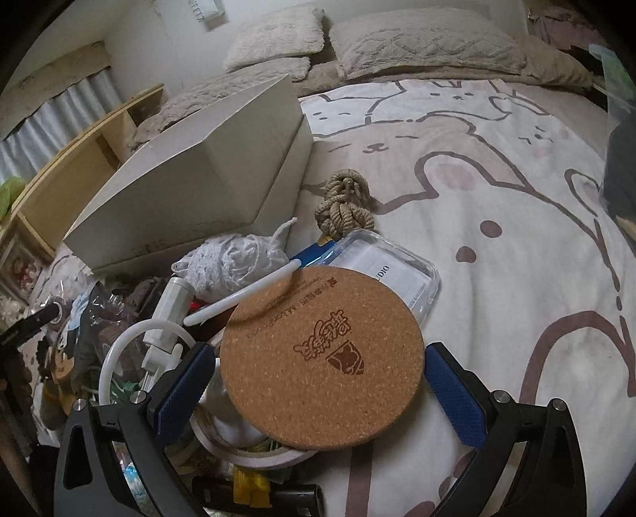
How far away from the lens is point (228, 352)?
0.10 metres

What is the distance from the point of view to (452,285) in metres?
0.14

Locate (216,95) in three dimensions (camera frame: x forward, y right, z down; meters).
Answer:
(0.625, -0.359, -0.614)

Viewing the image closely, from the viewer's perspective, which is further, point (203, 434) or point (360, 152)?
point (360, 152)

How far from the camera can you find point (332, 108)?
1.451ft

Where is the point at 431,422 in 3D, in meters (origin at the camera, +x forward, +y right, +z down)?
(0.099, 0.056, 0.076)

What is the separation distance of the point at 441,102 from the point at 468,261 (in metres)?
0.40

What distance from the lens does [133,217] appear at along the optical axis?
0.512 ft

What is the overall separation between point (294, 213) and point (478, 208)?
17.4 cm

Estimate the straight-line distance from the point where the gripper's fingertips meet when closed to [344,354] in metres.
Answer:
0.03

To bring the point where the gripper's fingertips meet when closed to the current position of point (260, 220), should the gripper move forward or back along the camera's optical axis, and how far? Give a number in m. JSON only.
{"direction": "forward", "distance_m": 0.039}

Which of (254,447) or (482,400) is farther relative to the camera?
(254,447)

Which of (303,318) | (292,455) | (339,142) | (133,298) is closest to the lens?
(292,455)

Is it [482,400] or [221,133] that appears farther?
[221,133]

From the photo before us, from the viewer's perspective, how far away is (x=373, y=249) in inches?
6.78

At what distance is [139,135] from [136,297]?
1046mm

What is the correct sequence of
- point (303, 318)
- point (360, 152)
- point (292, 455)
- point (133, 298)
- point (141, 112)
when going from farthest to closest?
point (141, 112)
point (360, 152)
point (133, 298)
point (303, 318)
point (292, 455)

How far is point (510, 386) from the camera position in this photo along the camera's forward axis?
3.65 inches

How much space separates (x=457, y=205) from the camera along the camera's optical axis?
0.18m

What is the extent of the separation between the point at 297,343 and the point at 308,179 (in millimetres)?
220

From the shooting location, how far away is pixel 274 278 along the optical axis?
12.4 cm

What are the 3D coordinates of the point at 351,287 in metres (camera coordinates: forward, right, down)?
(0.120, 0.015, 0.007)

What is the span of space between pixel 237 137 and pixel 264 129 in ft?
0.16

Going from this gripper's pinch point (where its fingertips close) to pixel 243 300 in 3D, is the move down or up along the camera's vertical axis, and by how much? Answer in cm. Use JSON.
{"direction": "up", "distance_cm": 2.3}

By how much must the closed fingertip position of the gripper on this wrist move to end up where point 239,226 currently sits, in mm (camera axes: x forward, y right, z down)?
(32, -57, -69)

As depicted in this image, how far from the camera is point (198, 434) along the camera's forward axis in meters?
0.09

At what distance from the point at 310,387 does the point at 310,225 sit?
0.515ft
